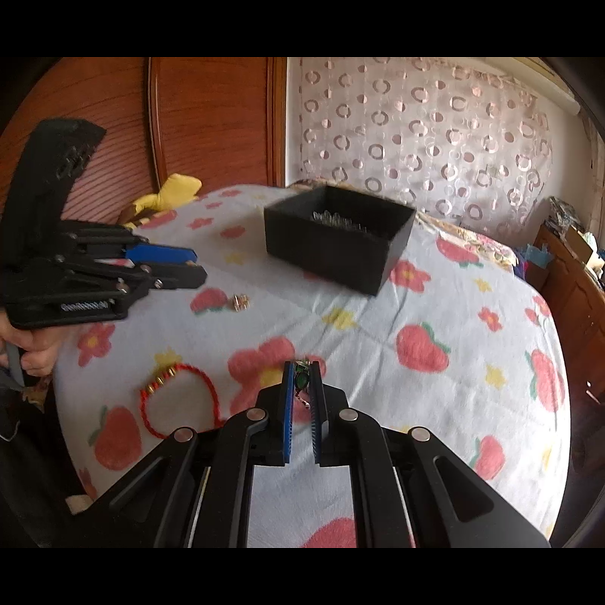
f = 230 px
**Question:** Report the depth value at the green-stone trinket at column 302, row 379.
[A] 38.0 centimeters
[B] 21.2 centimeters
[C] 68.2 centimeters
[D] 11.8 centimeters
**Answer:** D

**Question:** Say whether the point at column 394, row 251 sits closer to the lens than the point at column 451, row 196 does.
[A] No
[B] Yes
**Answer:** B

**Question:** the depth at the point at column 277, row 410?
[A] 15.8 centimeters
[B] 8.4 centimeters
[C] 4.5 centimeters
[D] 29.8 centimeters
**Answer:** B

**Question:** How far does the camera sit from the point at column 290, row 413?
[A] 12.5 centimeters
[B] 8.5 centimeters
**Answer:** B

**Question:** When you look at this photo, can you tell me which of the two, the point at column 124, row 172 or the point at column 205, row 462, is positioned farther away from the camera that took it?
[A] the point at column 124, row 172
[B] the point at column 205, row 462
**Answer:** A

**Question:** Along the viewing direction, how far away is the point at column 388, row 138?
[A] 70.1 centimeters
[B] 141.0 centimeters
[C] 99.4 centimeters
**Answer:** B

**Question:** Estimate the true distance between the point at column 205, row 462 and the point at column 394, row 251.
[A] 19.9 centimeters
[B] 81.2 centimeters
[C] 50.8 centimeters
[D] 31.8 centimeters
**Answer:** A

